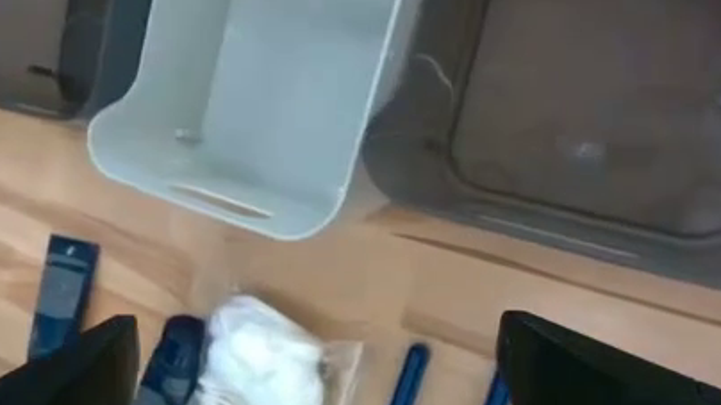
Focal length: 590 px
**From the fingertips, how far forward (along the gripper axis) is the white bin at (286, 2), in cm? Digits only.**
24.0

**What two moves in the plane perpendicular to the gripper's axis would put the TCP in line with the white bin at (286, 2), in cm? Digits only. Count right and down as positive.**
-0.6, -6.9

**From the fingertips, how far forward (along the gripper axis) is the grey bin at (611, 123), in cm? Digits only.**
14.4

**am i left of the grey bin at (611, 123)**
Yes

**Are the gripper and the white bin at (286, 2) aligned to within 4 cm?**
No

